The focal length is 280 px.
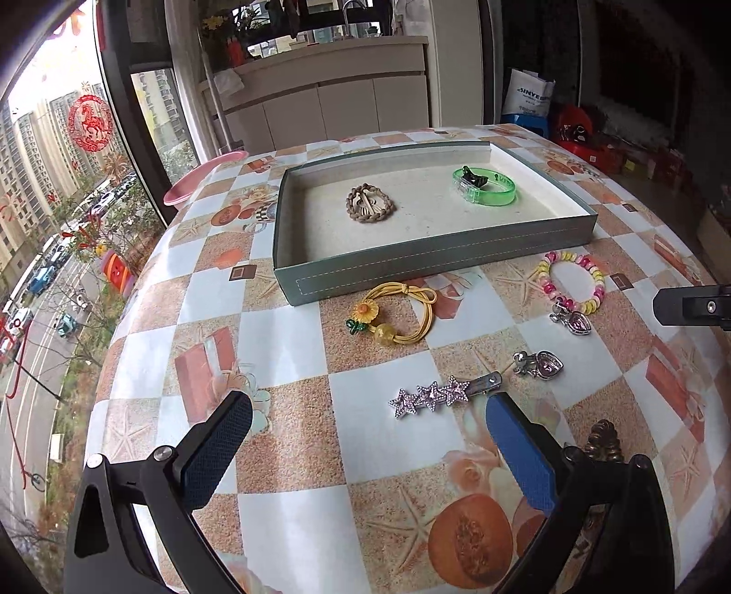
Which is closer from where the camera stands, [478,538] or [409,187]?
[478,538]

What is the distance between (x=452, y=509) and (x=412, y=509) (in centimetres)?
2.0

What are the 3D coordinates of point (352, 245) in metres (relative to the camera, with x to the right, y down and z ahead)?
(-0.014, -0.058, 0.239)

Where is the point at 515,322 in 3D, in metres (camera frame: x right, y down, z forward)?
(0.099, 0.007, 0.173)

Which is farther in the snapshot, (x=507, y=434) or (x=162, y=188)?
(x=162, y=188)

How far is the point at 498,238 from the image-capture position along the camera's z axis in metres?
0.191

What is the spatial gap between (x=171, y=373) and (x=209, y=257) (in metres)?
0.135

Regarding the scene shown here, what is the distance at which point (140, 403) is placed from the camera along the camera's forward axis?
15.0cm

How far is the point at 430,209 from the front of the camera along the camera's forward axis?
263mm

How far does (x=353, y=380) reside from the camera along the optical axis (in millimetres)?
162

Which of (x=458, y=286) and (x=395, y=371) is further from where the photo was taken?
(x=458, y=286)

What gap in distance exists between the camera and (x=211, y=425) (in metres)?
0.079

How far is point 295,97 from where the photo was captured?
3.561 ft

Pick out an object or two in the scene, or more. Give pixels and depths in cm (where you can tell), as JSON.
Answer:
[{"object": "checkered desk", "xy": [293, 338], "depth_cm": 18.5}, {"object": "yellow flower hair tie", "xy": [398, 315]}, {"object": "green bangle", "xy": [487, 185]}, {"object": "grey tray", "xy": [434, 263], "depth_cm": 19.9}, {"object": "star hair clip", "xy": [432, 394], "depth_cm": 14.7}]

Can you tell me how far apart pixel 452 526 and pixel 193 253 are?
0.328 metres

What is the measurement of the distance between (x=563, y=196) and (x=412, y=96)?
1397 mm

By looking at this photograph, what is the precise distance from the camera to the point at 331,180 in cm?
33.4

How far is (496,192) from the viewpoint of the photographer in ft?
0.818
